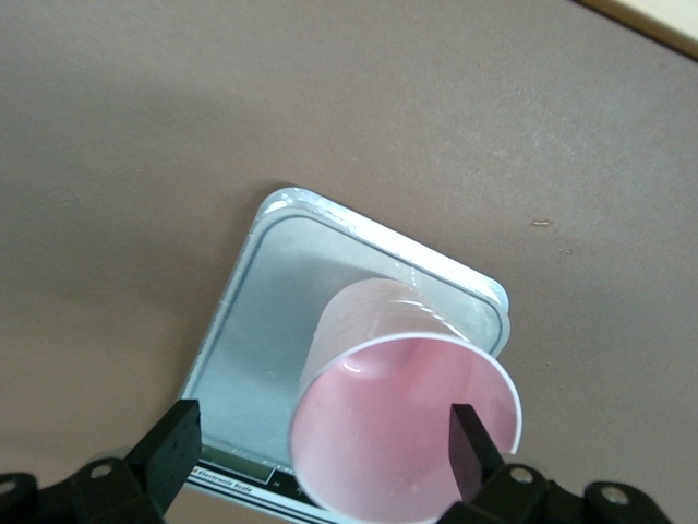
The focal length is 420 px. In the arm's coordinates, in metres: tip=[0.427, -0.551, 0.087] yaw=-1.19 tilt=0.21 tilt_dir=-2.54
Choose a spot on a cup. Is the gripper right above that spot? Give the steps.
Cup: pixel (388, 366)
Spot straight below the gripper: (326, 388)
Error right in the picture: about 0.033 m
Error up in the picture: about -0.009 m (as if seen from straight overhead; perspective puts the point's pixel above the landing spot)
Picture right, in the arm's axes = (cos(yaw), sin(yaw)) = (cos(-1.19), sin(-1.19)) = (0.372, -0.928)
Picture up, in the arm's axes = (-sin(yaw), cos(yaw)) = (0.928, 0.372)
Move = error right * picture right + error up * picture up = 0.033 * (0.372, -0.928) + (-0.009) * (0.928, 0.372) = (0.004, -0.034) m
New position = tip + move = (0.427, -0.551) + (0.004, -0.034) = (0.431, -0.585) m
Distance to move = sqrt(0.004^2 + (-0.034)^2) = 0.034 m
Lined up (within 0.02 m)? 0.034 >= 0.02, so no
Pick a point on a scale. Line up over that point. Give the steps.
Scale: pixel (309, 246)
Spot straight below the gripper: (326, 388)
Error right in the picture: about -0.006 m
Error up in the picture: about 0.058 m
Picture right, in the arm's axes = (cos(yaw), sin(yaw)) = (cos(-1.19), sin(-1.19)) = (0.372, -0.928)
Picture up, in the arm's axes = (-sin(yaw), cos(yaw)) = (0.928, 0.372)
Move = error right * picture right + error up * picture up = -0.006 * (0.372, -0.928) + 0.058 * (0.928, 0.372) = (0.052, 0.027) m
New position = tip + move = (0.427, -0.551) + (0.052, 0.027) = (0.479, -0.524) m
Distance to move = sqrt(0.052^2 + 0.027^2) = 0.059 m
Lined up already (within 0.02 m)? 0.059 >= 0.02, so no
